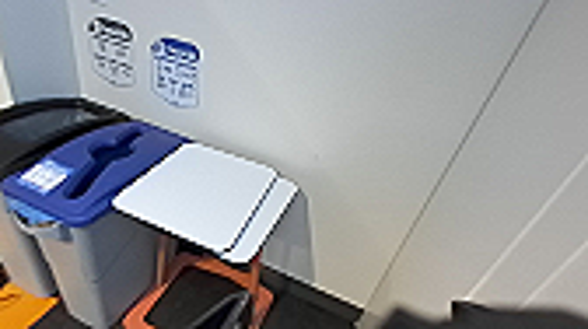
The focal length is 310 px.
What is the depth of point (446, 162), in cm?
101.1
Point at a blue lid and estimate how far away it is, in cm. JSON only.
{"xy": [71, 187], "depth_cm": 91.3}
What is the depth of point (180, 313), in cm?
130.6
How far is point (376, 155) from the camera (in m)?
1.07
